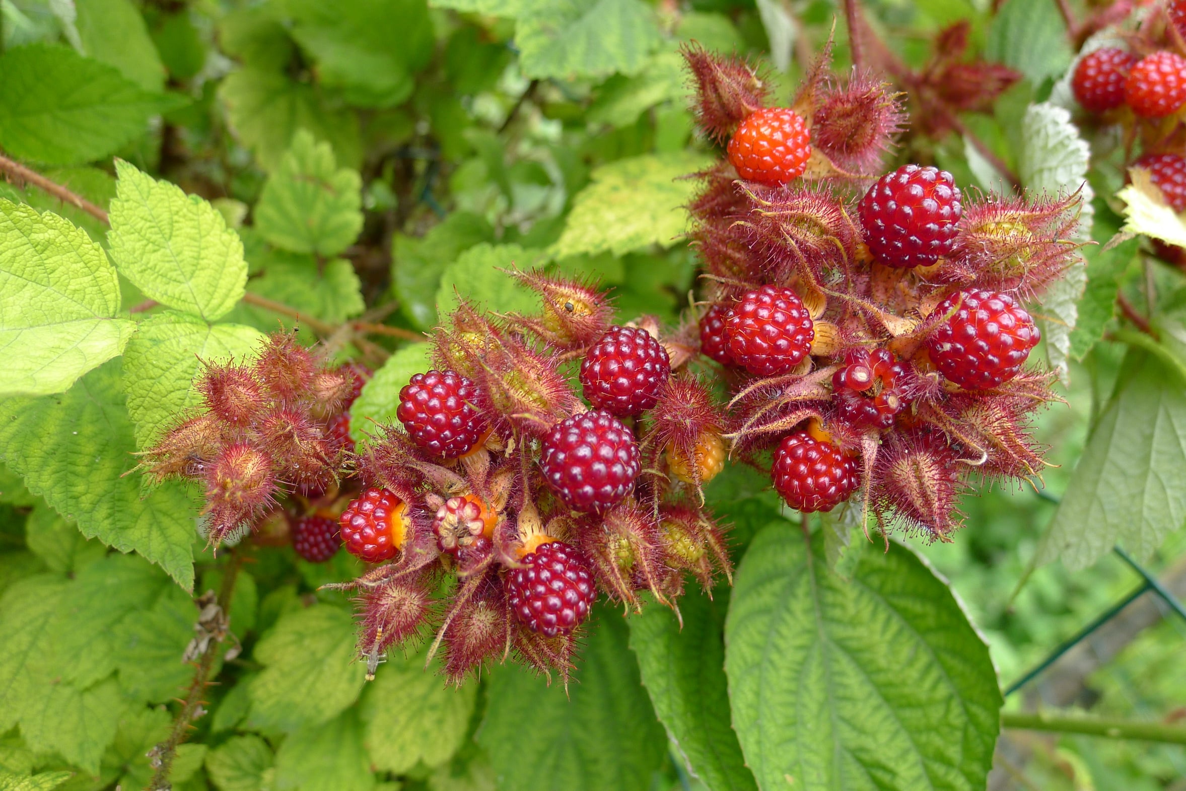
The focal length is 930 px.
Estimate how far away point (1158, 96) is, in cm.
14.8
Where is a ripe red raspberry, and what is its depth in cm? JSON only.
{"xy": [982, 339], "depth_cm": 10.5}
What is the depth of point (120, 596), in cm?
15.5
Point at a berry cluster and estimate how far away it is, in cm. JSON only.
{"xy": [864, 305], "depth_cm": 11.3}
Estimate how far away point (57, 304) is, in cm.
11.8
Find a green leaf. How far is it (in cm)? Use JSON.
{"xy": [175, 245], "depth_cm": 13.0}
